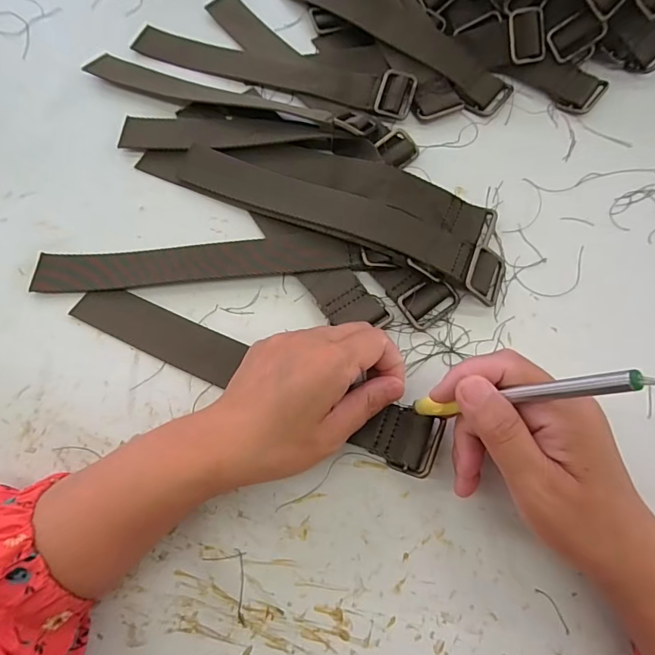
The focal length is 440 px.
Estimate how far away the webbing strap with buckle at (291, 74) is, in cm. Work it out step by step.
Edges: (139, 35), (412, 99)
Actual size ~ 26.1 cm
Size in pixels = sqrt((412 - 139)**2 + (99 - 35)**2) = 280 px
Distance = focal length * actual size / size in pixels = 440 * 26.1 / 280 = 41.0 cm
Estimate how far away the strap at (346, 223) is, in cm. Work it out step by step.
Edges: (143, 162), (495, 298)
Actual size ~ 29.4 cm
Size in pixels = sqrt((495 - 143)**2 + (298 - 162)**2) = 377 px
Distance = focal length * actual size / size in pixels = 440 * 29.4 / 377 = 34.3 cm
